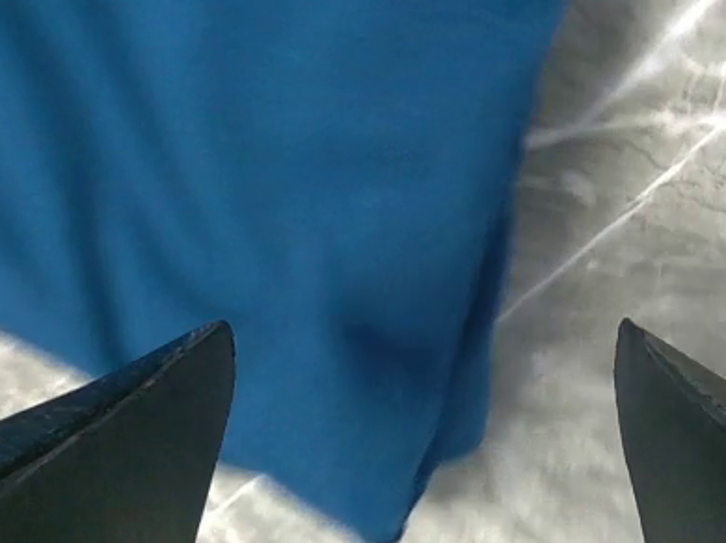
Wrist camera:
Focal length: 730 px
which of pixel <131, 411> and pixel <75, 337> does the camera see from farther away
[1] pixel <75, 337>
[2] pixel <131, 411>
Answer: 1
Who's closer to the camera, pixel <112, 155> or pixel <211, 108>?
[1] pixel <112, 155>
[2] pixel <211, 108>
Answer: 2
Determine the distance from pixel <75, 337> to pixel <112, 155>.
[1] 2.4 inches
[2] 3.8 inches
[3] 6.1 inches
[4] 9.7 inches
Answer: 1
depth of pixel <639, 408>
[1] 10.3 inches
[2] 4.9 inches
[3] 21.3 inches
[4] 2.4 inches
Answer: 2
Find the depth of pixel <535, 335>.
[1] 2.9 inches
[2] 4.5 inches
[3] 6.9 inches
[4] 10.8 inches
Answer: 3
